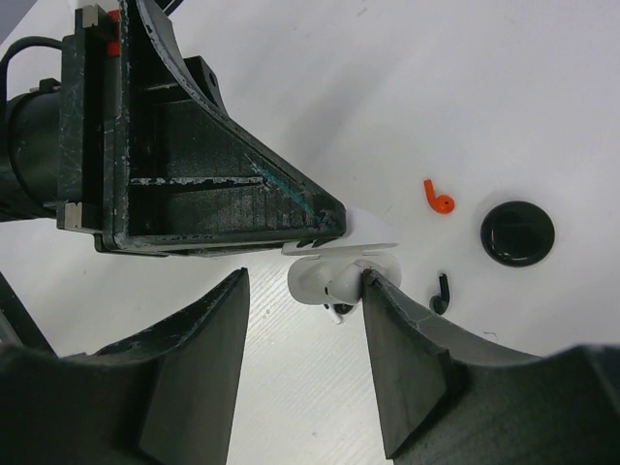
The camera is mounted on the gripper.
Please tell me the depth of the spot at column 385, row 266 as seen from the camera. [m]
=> around 0.158 meters
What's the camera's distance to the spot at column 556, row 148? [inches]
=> around 11.3 inches
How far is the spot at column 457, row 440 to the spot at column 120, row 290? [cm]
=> around 37.0 centimeters
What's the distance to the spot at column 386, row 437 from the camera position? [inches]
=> around 4.1 inches
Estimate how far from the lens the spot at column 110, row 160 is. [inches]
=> around 5.3 inches
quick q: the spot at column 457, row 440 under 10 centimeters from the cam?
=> yes
